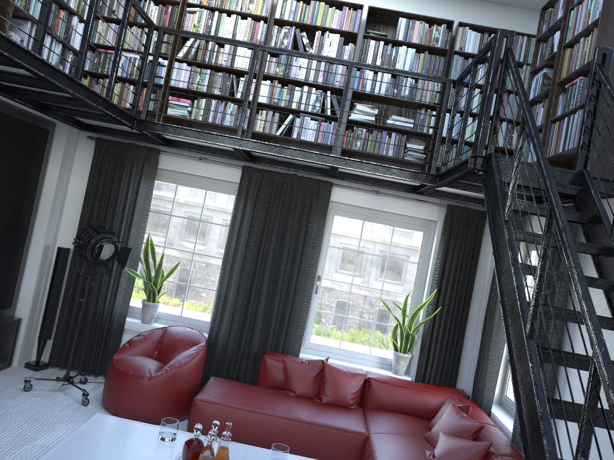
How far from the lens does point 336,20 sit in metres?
5.27

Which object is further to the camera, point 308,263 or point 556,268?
point 308,263

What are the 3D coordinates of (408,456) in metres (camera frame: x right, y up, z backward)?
(0.73, -1.78, -3.81)

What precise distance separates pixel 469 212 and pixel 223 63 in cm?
286

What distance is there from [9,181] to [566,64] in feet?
15.4

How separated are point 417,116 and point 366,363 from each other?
2.56m

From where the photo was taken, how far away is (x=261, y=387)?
16.1 feet

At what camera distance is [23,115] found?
4.72 m

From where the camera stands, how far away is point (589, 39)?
3.61 m

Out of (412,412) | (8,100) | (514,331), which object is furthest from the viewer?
(412,412)

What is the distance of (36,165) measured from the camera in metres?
5.08

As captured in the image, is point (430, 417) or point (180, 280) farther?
point (180, 280)

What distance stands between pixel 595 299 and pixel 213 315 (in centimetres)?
346

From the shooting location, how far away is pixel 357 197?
5.44 m

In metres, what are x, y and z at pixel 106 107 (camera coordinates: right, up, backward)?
(-1.51, 0.76, -4.00)

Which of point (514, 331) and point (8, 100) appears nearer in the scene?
point (514, 331)

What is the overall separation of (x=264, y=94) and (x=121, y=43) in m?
1.58

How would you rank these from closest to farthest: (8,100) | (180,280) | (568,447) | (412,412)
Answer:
(568,447)
(8,100)
(412,412)
(180,280)

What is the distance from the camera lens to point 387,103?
543 cm

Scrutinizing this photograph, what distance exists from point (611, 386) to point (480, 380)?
353 cm

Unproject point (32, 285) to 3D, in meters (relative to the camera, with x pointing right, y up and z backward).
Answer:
(-2.71, -0.76, -5.24)

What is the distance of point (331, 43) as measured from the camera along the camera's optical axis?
5261mm

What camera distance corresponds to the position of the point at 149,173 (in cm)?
541
